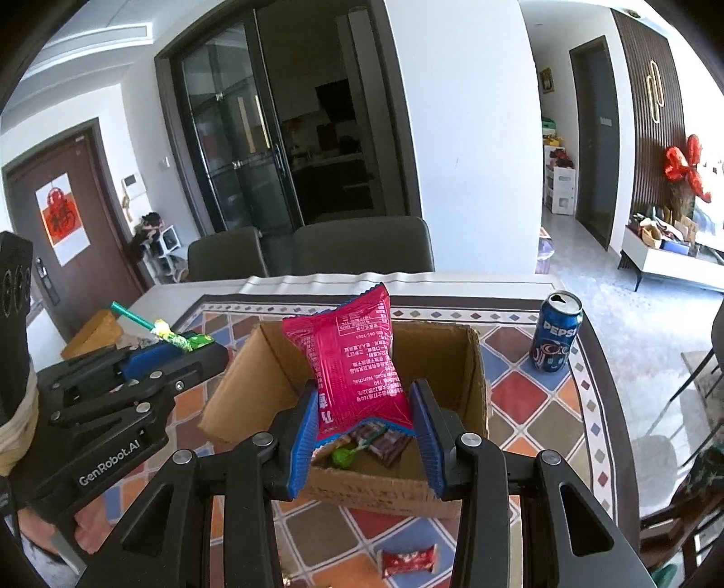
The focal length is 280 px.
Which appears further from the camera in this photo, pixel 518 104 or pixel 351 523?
pixel 518 104

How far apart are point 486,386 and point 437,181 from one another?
1.183m

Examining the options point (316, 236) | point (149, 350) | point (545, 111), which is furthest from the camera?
point (545, 111)

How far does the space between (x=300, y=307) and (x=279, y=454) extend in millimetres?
538

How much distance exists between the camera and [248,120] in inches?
49.78

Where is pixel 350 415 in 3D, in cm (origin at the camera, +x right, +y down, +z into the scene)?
(-0.6, 4.4, 11.2)

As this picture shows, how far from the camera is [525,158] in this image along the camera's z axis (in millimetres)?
953

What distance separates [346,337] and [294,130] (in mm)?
3849

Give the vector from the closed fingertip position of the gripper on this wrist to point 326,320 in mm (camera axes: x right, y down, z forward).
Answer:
(-20, -33, 1)

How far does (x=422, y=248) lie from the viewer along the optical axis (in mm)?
631

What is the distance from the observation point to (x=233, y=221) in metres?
1.762

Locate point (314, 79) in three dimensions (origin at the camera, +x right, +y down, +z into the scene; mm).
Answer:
(-629, -2828, 2486)

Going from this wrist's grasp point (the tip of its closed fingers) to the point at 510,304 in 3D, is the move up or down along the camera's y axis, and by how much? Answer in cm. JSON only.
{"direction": "up", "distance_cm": 5.0}

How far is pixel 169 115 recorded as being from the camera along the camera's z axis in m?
1.173

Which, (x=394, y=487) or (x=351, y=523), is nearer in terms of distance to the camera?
(x=394, y=487)

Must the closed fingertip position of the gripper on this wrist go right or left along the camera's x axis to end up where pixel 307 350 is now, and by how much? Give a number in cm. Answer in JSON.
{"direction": "left", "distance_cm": 2.7}

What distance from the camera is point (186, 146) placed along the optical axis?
54.49 inches

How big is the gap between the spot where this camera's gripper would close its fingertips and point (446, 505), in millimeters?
129

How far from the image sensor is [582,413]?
0.894ft

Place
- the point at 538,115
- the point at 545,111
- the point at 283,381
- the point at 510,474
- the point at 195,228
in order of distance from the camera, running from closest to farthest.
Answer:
the point at 510,474 < the point at 283,381 < the point at 538,115 < the point at 195,228 < the point at 545,111

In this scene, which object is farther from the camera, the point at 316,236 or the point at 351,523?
the point at 316,236

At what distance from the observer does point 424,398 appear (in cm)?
10.1

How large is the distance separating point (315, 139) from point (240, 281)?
10.257 ft

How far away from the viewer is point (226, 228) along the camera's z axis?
5.835 feet

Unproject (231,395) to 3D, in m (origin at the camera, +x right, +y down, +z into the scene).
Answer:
(-0.133, 0.084, 0.246)

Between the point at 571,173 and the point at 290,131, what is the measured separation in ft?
11.542

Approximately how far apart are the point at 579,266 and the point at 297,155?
3.449 m
